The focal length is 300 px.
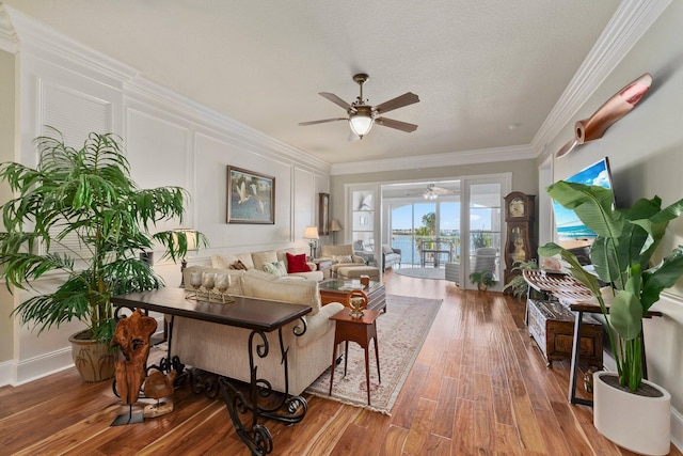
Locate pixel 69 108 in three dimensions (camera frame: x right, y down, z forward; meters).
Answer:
(-2.46, -1.08, 2.68)

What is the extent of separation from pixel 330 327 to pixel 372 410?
660 mm

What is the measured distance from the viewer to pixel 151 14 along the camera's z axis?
227 centimetres

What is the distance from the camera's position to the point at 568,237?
2984 mm

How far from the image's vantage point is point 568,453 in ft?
5.54

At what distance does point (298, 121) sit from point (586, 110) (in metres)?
3.50

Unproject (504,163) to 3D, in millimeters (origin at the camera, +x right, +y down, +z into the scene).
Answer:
(3227, -1270, 5871)

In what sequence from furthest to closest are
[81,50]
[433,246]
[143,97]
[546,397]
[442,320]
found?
[433,246], [442,320], [143,97], [81,50], [546,397]

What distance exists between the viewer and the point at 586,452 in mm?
1699

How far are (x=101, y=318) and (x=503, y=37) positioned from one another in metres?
4.07

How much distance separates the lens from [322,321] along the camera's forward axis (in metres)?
2.23

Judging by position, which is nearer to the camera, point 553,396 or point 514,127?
point 553,396

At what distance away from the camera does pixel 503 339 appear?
3.41 metres

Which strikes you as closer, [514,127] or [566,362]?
[566,362]

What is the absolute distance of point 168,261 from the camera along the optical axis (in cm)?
356

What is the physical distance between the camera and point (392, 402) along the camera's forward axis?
2.16m

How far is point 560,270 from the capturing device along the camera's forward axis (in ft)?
12.0

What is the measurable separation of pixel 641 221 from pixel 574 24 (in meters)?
1.73

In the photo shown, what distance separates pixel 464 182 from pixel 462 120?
7.24ft

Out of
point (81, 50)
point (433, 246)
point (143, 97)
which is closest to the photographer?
point (81, 50)

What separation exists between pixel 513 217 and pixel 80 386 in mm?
6351

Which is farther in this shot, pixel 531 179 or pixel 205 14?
pixel 531 179

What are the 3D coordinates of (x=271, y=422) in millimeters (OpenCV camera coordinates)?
(-457, 1270, 1936)
